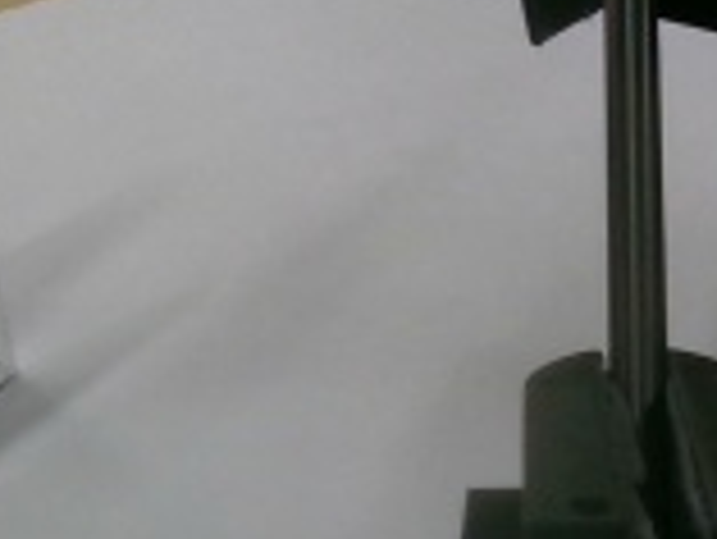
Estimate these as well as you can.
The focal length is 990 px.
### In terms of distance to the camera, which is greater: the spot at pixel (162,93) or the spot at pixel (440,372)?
spot at pixel (162,93)

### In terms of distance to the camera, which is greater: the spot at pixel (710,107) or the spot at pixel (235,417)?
spot at pixel (710,107)

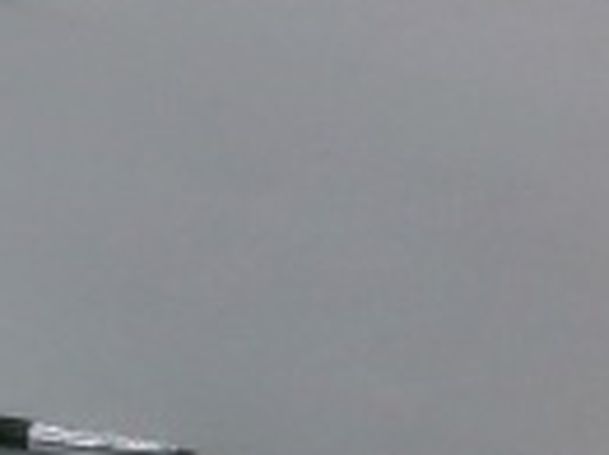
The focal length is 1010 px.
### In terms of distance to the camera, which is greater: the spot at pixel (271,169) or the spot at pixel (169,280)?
spot at pixel (271,169)

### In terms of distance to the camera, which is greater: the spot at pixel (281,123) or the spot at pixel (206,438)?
spot at pixel (281,123)

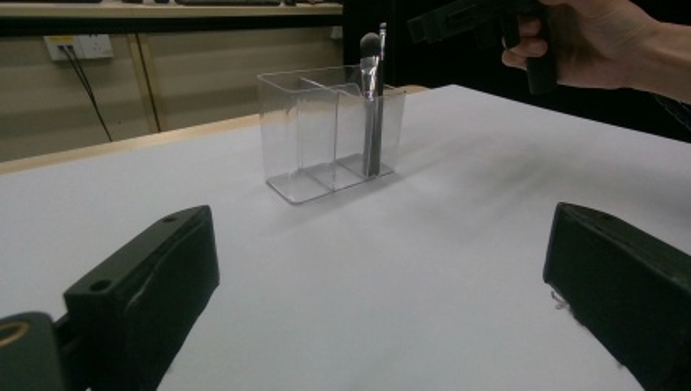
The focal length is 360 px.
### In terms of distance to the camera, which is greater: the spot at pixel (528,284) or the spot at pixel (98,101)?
spot at pixel (98,101)

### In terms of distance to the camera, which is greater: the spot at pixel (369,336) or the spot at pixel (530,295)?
spot at pixel (530,295)

